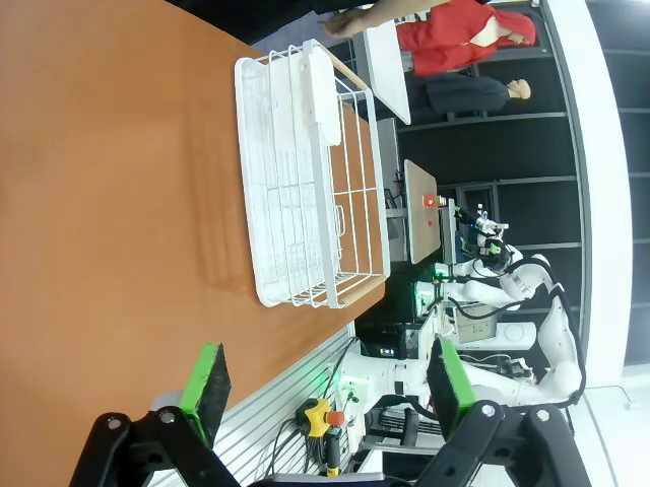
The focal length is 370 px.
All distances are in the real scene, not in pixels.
Q1. Tell me how far it is between the spot at (576, 176) and the spot at (424, 44). Tell me briefly.
A1. Around 308.9 cm, point to point.

Q2. In the actual world, the spot at (69, 342) is how far from the spot at (33, 416)? Tell me briefly.
A2. Straight line: 8.6 cm.

Q3. Guess how far the spot at (33, 416) is from the lens. Answer in a sentence.
A3. The camera is 23.6 cm from the spot at (33, 416).

Q4. Estimate the camera's range to the spot at (45, 107). Tell me briefly.
A4. Around 26.8 cm.

Q5. Which sits closer to the camera, the spot at (576, 176) or the spot at (421, 193), in this frame? Answer in a sentence.
A5. That would be the spot at (421, 193).

Q6. What distance separates the spot at (69, 342) from the camera? Tell me briefly.
A6. 29.0 cm from the camera.

